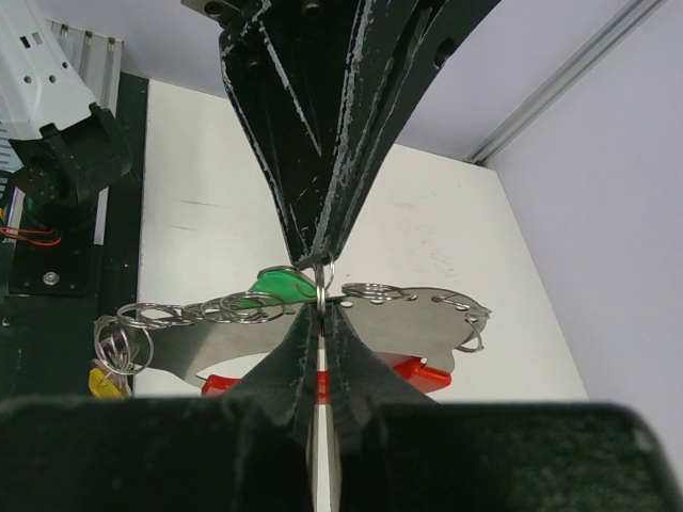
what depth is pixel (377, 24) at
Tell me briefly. 5 inches from the camera.
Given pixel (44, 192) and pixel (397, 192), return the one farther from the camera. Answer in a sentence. Pixel (397, 192) is the farther one.
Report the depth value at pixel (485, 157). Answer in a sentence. The depth is 40 inches.
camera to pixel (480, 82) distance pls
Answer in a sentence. I'd estimate 34 inches.
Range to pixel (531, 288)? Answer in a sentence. Its depth is about 34 inches.
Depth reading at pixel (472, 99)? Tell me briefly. Close to 35 inches.
